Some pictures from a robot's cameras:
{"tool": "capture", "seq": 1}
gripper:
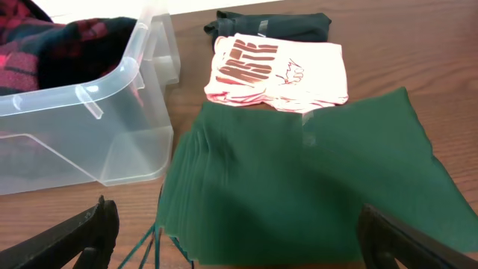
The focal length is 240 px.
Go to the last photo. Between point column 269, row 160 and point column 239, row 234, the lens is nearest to point column 239, row 234.
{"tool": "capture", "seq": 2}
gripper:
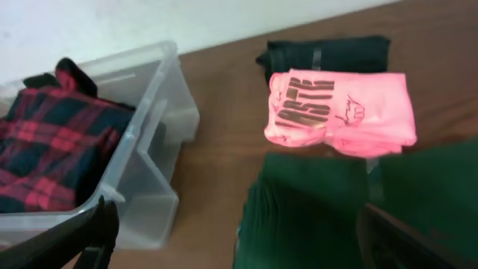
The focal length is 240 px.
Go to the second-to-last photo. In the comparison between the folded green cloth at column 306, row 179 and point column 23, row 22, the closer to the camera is the folded green cloth at column 306, row 179.
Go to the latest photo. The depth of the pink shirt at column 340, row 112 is 0.309 m.
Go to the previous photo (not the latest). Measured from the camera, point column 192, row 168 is 0.212 m away.
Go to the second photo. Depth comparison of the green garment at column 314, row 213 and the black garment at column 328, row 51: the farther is the black garment.
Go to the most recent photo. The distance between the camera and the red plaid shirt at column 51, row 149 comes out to 0.296 m.
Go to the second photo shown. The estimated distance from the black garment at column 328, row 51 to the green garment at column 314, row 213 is 0.275 m.
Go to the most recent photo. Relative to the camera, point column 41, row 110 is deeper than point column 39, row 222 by 0.136 m.
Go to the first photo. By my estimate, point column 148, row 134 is 0.219 m from the camera.
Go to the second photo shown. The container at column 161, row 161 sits 0.351 m from the camera.
